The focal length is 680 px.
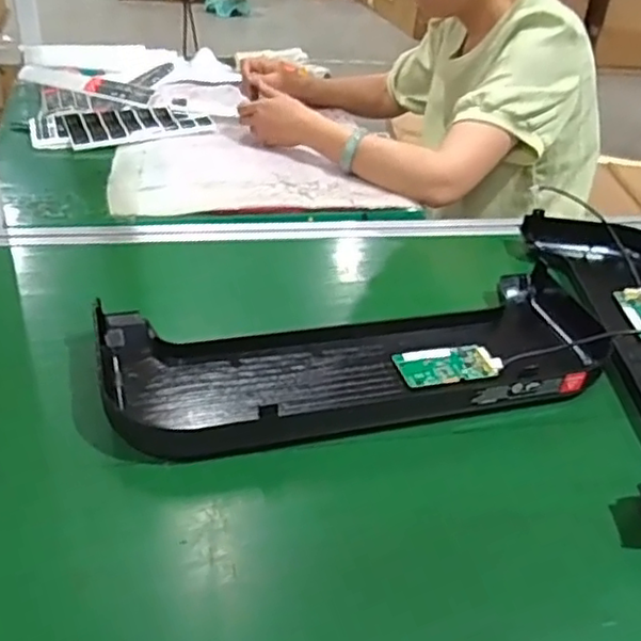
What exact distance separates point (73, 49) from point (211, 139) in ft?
1.538

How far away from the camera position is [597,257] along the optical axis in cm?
88.1

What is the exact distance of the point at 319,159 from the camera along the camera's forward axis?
3.501 ft

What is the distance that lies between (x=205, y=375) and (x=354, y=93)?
0.861m

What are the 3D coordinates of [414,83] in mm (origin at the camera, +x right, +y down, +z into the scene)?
(177, -446, 1283)

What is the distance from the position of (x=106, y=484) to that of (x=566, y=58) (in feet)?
2.740

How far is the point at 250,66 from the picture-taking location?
3.801 ft

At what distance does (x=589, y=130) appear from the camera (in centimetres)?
106.5

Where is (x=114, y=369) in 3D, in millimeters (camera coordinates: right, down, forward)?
(-187, 44, 618)

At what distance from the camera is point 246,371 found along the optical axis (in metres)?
0.642

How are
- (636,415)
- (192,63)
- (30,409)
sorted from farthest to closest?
(192,63) → (636,415) → (30,409)

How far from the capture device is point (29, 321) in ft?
2.280

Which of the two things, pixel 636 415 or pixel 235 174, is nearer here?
pixel 636 415

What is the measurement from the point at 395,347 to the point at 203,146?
565mm

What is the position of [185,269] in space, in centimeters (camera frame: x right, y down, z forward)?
(-16.4, -6.2, 82.8)

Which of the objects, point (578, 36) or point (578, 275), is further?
point (578, 36)

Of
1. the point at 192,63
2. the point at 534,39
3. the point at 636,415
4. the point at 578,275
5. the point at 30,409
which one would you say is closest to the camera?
the point at 30,409

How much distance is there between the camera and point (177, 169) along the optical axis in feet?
3.302

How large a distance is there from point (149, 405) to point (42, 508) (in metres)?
0.114

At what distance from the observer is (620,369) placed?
685 millimetres

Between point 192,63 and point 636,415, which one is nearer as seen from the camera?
point 636,415

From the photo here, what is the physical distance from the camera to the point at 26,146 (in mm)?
1042

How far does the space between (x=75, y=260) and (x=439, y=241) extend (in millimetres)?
464
